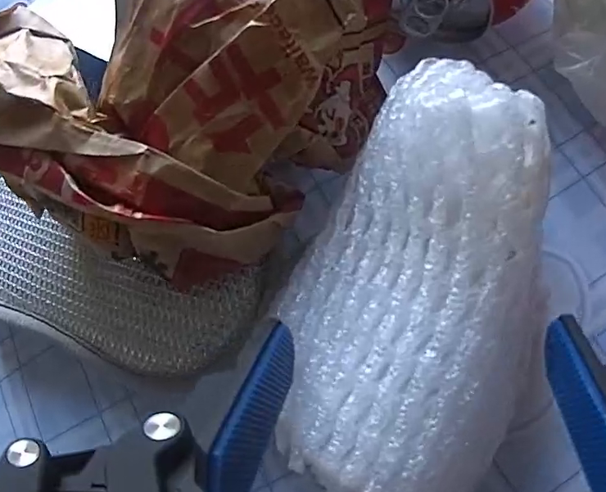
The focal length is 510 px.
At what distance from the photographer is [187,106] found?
12.8 centimetres

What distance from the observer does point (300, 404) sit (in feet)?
0.399

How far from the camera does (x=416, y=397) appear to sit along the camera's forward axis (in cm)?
10.6

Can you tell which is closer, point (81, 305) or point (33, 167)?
point (33, 167)

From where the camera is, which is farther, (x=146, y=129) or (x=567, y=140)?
(x=567, y=140)

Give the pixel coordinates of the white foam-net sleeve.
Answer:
[422,292]

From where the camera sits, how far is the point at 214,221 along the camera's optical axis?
13.4cm

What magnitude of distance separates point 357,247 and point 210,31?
0.070 metres

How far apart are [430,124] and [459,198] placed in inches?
0.77

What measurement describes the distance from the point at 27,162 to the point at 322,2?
3.83 inches

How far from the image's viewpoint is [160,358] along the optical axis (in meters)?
0.162

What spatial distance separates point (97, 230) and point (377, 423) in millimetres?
93

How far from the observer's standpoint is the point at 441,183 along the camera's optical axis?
11.4 cm

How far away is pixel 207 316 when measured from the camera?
0.161 metres

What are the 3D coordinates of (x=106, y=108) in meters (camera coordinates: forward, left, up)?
(0.142, 0.061, 0.039)

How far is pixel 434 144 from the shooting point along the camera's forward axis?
11.5 centimetres

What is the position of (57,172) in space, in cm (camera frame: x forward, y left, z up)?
(12.6, 6.9, 1.8)

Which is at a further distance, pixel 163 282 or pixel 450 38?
pixel 450 38
